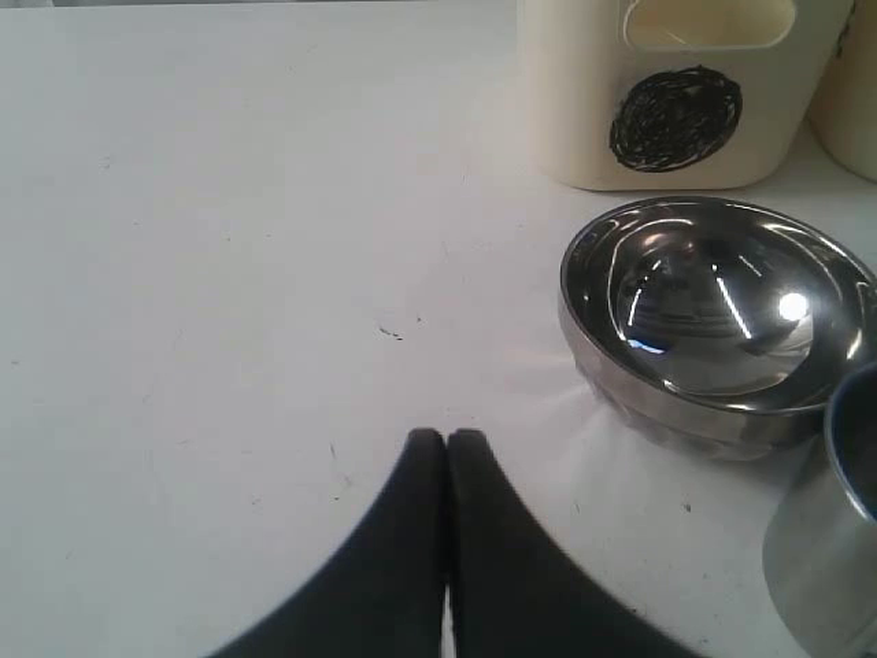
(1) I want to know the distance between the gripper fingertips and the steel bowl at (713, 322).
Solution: About 18.0 cm.
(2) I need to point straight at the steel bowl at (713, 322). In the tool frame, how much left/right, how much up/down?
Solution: 10.6 cm to the right / 2.9 cm down.
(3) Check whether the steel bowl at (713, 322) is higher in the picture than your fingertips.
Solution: Yes.
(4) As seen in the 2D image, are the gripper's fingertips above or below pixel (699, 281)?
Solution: Below.
